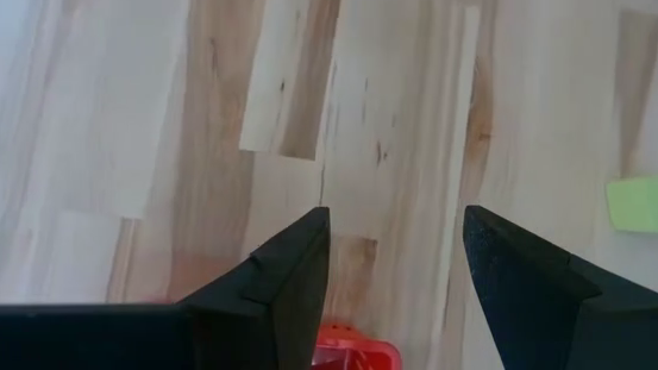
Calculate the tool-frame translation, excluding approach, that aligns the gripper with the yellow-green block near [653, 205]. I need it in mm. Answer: Right: 147 millimetres / down: 40 millimetres
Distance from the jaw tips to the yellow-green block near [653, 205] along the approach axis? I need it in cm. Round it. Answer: 9 centimetres
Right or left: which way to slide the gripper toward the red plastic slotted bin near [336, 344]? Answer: Left
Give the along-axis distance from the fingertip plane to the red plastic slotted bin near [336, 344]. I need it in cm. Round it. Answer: 3 centimetres
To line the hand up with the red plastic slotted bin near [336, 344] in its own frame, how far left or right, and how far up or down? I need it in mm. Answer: Left: 24 millimetres / down: 78 millimetres
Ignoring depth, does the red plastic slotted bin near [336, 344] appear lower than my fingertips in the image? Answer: Yes
